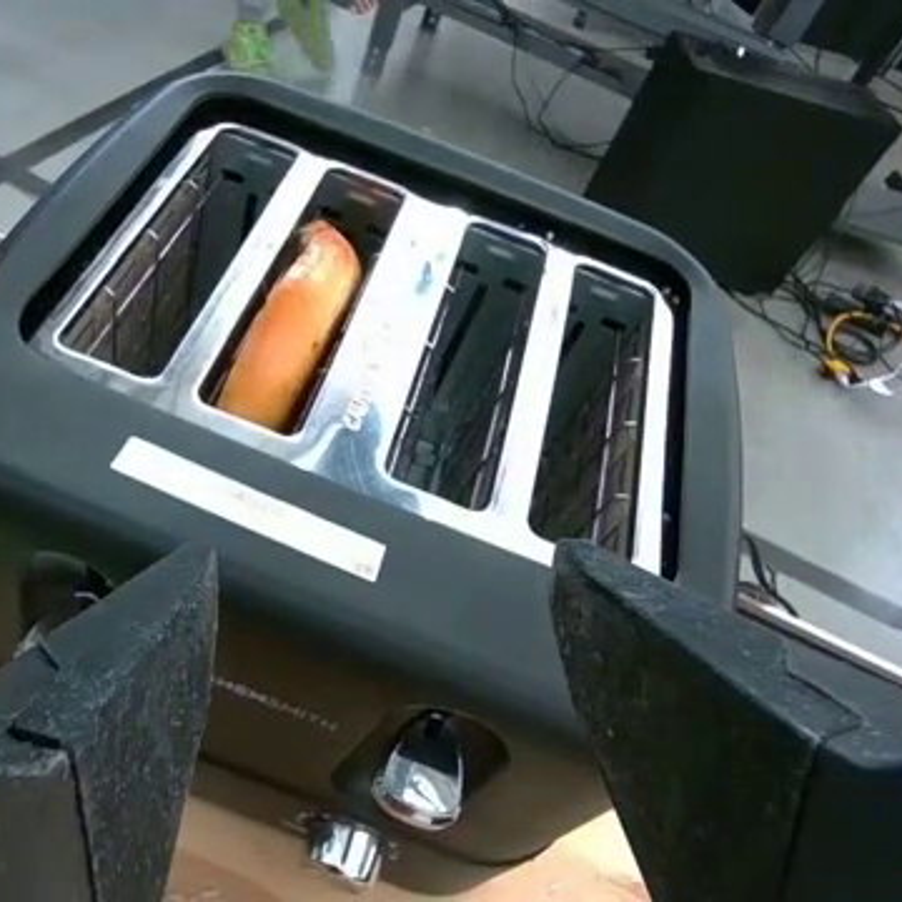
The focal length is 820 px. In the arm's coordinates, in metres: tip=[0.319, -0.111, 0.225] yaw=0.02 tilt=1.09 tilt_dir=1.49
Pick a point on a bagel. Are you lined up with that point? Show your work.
Bagel: at (291, 316)
Where the gripper would land if lowered straight down: (313, 782)
Gap right in the image ≈ -0.010 m
Gap up in the image ≈ 0.145 m
Image right, in the arm's axes = (cos(yaw), sin(yaw)) = (cos(0.02), sin(0.02)) = (1.000, 0.020)
Image up, in the arm's axes = (-sin(yaw), cos(yaw)) = (-0.020, 1.000)
Move = gap right × image right + gap up × image up = -0.010 × (1.000, 0.020) + 0.145 × (-0.020, 1.000) = (-0.013, 0.145) m
Goal = tip + move = (0.319, -0.111) + (-0.013, 0.145) = (0.306, 0.034) m
Distance to move = √((-0.013)² + 0.145²) = 0.146 m
Lined up (within 0.02 m)? 0.146 ≥ 0.02, so no
